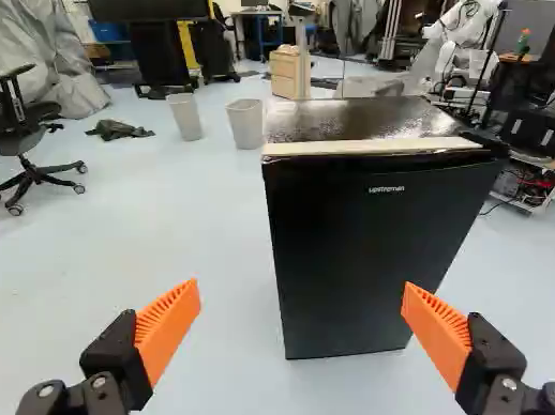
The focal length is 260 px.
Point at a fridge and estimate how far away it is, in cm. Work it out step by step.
Pixel: (368, 251)
Edges: (271, 233), (478, 212)
Apparent size = √((478 − 271)² + (233 − 212)²) = 208 px
Actual size ≈ 45.6 cm
Depth = focal length × actual size ÷ apparent size = 260 × 45.6 ÷ 208 = 57.0 cm
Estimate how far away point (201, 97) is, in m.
4.005
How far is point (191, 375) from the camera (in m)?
0.912
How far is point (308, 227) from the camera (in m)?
0.547
